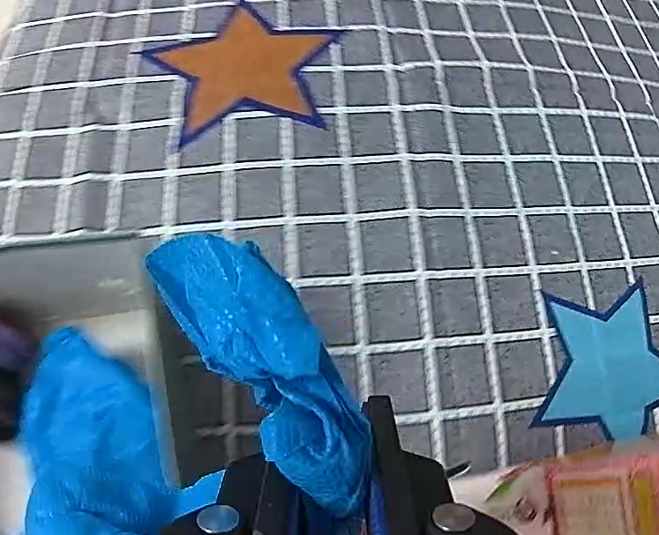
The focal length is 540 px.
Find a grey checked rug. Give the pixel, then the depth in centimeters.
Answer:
[432,134], 36.4 centimeters

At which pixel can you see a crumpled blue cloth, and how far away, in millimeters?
(273,346), 79 millimeters

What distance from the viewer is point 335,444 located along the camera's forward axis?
84 mm

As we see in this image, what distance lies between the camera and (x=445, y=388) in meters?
0.300

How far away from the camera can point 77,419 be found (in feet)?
0.724

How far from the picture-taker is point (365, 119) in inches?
14.38

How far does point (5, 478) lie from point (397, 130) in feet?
1.103

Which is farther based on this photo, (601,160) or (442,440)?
(601,160)

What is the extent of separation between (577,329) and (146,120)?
12.68 inches

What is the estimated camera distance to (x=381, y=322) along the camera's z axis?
31.3 cm

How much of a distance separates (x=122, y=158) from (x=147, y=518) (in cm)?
23.9

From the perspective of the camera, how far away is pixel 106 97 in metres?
0.360

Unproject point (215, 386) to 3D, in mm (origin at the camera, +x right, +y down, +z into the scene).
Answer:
(-64, 67, 294)

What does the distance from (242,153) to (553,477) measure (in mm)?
269

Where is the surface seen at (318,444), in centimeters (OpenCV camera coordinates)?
(-0.2, 2.8, 8.4)

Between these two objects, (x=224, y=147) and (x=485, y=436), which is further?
(x=224, y=147)

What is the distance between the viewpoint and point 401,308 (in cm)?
31.7

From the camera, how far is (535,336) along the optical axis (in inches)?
12.40

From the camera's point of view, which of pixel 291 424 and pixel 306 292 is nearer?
pixel 291 424
